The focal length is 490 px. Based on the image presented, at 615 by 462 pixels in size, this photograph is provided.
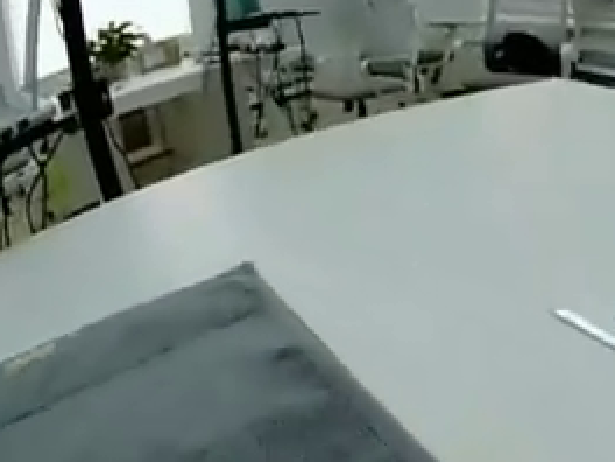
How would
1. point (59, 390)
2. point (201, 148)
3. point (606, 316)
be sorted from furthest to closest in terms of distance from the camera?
point (201, 148), point (59, 390), point (606, 316)

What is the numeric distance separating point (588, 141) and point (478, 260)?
0.297 m

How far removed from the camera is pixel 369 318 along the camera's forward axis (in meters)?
0.264

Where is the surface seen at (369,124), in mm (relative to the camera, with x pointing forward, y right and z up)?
(638, 78, 141)

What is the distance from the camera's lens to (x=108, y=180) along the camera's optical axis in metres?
0.763

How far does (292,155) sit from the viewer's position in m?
0.562

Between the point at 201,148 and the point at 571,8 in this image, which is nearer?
the point at 571,8

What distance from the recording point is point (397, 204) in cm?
39.4

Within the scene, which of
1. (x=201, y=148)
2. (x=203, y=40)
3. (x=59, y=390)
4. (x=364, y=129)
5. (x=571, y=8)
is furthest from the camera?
(x=203, y=40)

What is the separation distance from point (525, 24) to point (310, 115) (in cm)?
140.8

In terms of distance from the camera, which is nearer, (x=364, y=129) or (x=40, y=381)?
(x=40, y=381)

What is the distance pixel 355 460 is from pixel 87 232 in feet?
1.312

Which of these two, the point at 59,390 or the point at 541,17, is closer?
the point at 59,390

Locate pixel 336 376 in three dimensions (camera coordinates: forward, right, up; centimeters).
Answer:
(22.5, 1.2, -6.8)

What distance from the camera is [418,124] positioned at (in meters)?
0.609

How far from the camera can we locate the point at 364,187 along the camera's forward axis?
43.7cm

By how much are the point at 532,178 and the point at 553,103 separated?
0.323m

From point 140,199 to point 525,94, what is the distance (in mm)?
582

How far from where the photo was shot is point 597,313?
0.225 m

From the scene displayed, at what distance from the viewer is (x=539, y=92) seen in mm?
719

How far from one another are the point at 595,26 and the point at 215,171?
2.458 m

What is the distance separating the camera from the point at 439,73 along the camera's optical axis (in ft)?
11.010

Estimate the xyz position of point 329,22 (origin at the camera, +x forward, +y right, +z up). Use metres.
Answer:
(4.717, 0.136, 2.121)
